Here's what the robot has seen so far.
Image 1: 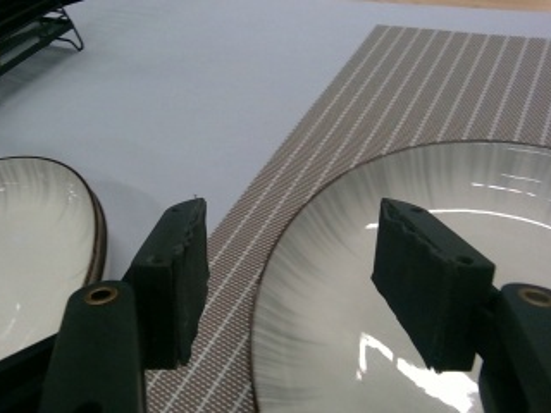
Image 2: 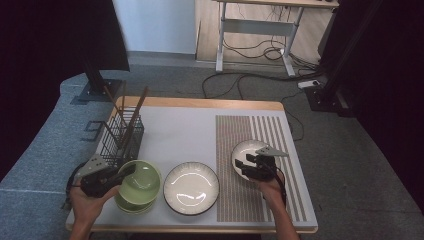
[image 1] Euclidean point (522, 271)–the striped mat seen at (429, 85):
15 centimetres
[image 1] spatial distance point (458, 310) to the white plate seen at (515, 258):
12 centimetres
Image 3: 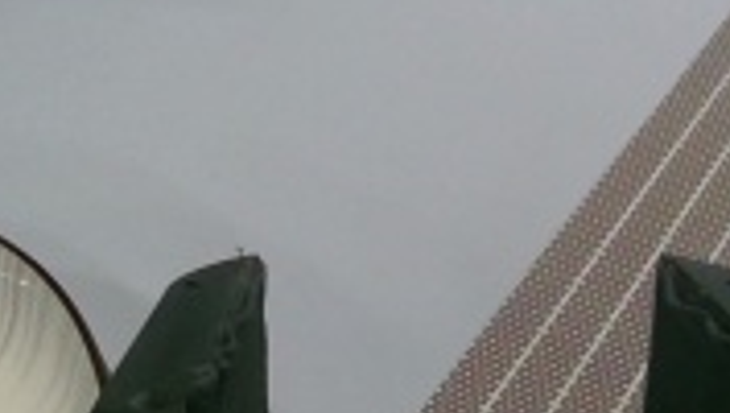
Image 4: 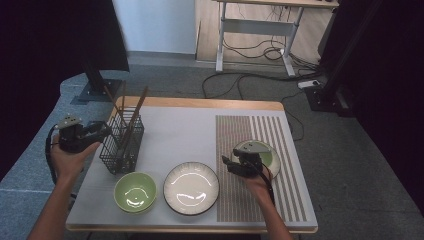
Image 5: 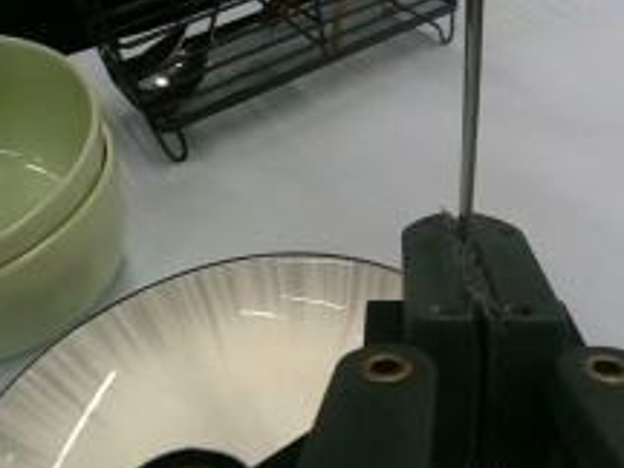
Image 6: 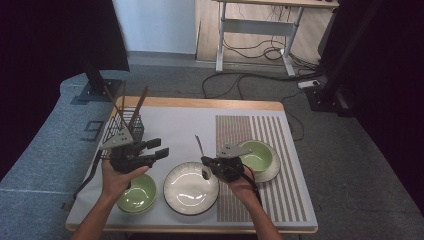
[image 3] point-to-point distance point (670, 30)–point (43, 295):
22 centimetres
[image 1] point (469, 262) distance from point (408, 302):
2 centimetres
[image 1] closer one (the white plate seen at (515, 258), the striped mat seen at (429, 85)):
the white plate
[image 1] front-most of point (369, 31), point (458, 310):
point (458, 310)
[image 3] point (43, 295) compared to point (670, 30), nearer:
point (43, 295)
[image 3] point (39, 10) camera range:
34 centimetres
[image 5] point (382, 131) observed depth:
35 centimetres
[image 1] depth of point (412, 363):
15 centimetres
